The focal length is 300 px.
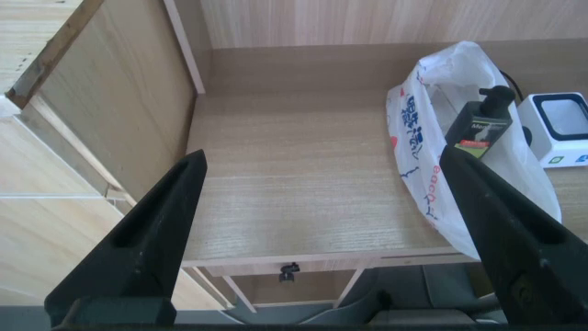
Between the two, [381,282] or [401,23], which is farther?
[381,282]

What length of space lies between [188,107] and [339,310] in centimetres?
83.5

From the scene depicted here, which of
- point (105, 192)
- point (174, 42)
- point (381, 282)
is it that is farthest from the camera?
point (381, 282)

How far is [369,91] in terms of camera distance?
0.602 metres

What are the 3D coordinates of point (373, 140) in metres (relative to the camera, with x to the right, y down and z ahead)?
(0.143, -0.058, 0.534)

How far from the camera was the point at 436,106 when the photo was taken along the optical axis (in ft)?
1.881

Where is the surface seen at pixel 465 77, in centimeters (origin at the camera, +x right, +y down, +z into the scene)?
(31.2, -17.3, 54.2)

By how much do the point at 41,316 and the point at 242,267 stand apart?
1013 millimetres

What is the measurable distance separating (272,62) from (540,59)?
0.594m

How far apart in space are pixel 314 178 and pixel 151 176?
0.244 metres

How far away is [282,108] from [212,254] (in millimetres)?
295

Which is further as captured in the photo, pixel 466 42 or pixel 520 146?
pixel 466 42

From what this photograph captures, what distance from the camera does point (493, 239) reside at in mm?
97

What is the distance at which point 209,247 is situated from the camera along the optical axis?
426mm

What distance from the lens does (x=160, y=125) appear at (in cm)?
46.4

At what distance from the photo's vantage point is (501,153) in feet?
1.519

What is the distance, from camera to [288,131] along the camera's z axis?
54.4cm

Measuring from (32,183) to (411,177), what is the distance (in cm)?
47.0

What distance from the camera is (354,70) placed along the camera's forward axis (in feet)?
2.091

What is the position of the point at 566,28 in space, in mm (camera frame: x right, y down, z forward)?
(621, -331, 681)

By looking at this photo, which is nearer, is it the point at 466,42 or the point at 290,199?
the point at 290,199

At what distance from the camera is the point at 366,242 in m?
0.431

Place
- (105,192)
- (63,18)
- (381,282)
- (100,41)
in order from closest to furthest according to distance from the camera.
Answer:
(63,18) → (100,41) → (105,192) → (381,282)
